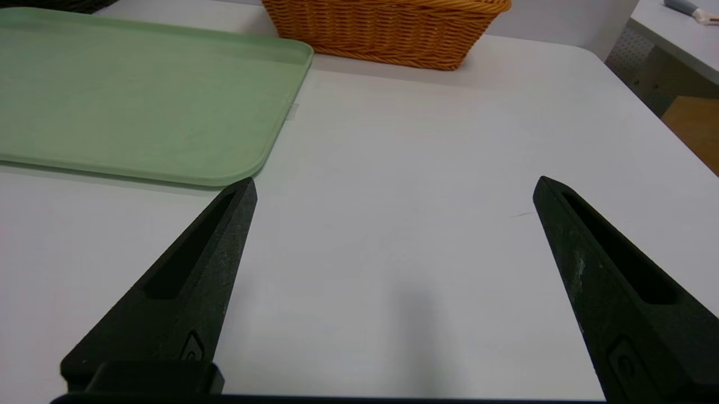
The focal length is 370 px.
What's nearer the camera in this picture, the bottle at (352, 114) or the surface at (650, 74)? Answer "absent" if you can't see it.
absent
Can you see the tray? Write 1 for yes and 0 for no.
1
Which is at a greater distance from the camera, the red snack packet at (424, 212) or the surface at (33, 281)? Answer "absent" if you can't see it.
absent
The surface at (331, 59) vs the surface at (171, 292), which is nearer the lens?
surface at (171, 292)
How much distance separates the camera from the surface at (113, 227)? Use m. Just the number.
0.225
